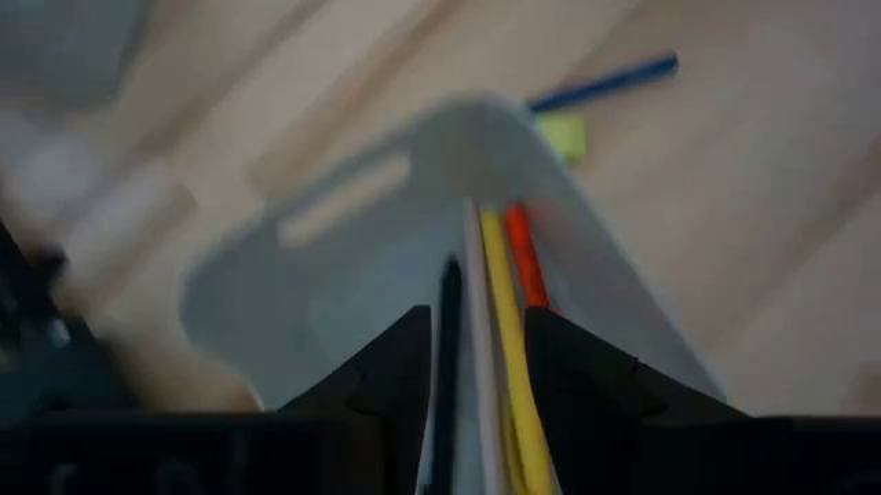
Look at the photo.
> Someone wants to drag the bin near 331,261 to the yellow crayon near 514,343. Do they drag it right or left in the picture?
right
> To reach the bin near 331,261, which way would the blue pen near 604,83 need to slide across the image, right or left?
left
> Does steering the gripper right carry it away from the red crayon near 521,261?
no
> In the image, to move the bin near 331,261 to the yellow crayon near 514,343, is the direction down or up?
down
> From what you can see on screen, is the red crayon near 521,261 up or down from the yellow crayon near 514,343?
up
